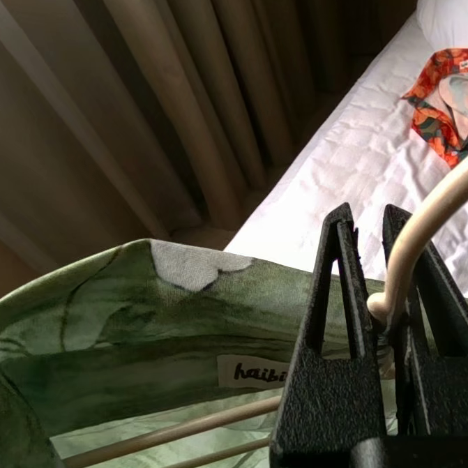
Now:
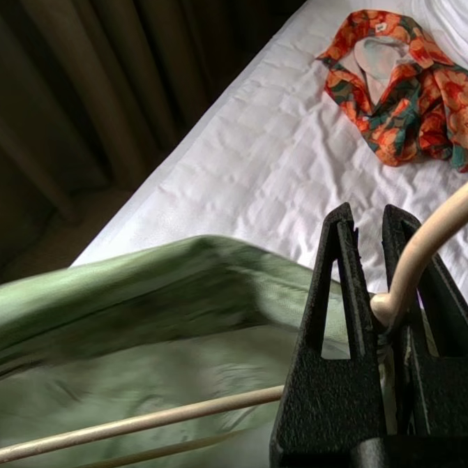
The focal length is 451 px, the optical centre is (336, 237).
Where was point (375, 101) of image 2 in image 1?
[464, 136]
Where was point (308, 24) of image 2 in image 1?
[392, 66]
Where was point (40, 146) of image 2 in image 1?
[148, 191]
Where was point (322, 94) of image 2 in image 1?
[409, 132]
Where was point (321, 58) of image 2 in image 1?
[406, 97]
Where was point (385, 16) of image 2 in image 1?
out of view
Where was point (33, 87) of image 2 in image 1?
[144, 139]
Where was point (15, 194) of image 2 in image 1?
[126, 235]
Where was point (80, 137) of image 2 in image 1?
[181, 181]
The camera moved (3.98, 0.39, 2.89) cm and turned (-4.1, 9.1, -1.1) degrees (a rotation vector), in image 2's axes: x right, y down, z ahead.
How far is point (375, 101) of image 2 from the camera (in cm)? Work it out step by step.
Match in image 1: (464, 136)
Lens distortion: small
Corrected for the turn = (464, 136) rotated by (4.1, -9.1, 1.1) degrees = (393, 107)
Parallax in x = 393 - 375 = 18 px
Pixels from centre = 393 - 336 = 57 px
Depth = (focal length * move right - pixels from centre * move ahead) / parallax = (451 * 3.98 - 57 * 2.89) / 18 = (1794.98 - 164.73) / 18 = 1630.25 / 18 = 90.6 cm
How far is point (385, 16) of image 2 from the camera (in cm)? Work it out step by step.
Match in image 1: out of view, so can't triangulate
Depth: about 94.0 cm
